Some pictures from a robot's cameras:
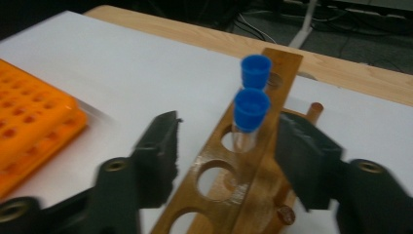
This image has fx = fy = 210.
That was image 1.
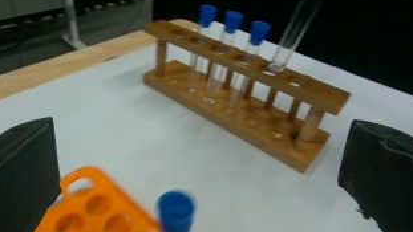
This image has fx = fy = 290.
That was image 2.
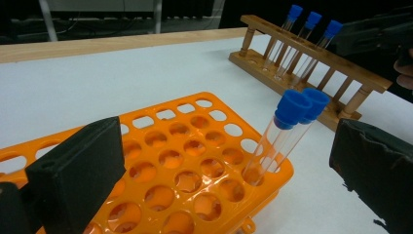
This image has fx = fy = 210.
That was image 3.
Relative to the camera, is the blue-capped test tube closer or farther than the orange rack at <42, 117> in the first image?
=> Closer
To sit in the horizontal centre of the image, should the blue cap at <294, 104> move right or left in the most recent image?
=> Left
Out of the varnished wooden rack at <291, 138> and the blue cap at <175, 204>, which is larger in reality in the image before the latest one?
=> The varnished wooden rack
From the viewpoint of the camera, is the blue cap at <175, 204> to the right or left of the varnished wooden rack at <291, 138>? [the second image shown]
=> Left
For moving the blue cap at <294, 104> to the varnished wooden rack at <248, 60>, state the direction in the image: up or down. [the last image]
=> Up
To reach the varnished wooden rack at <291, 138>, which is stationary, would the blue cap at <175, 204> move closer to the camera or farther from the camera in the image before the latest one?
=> Farther
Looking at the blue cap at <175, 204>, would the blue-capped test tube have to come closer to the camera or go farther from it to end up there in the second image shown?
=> Closer
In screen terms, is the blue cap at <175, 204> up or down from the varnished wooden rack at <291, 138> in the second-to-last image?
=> Down
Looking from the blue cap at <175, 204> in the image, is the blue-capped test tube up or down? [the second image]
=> Up
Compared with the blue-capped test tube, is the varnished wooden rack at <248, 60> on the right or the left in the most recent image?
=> Left
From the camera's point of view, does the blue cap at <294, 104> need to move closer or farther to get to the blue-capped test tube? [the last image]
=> Farther
